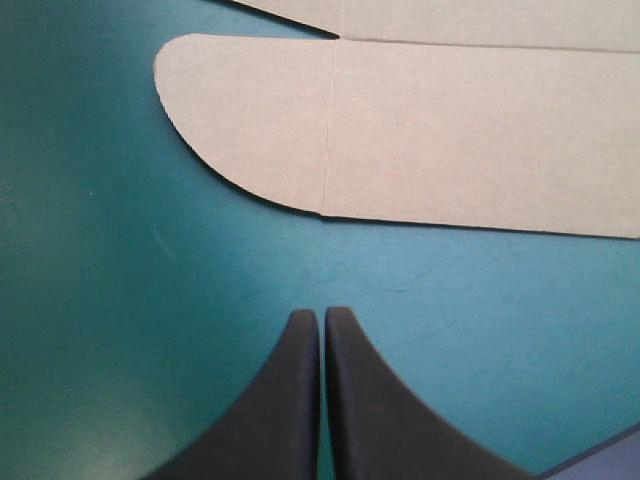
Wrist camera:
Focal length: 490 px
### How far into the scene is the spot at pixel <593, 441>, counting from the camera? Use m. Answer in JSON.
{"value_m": 0.205}

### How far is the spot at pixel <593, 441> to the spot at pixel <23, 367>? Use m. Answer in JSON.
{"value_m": 0.241}

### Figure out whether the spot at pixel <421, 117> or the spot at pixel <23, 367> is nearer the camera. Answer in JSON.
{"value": "spot at pixel <23, 367>"}

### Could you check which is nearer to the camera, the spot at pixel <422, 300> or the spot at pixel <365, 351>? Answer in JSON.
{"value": "spot at pixel <365, 351>"}

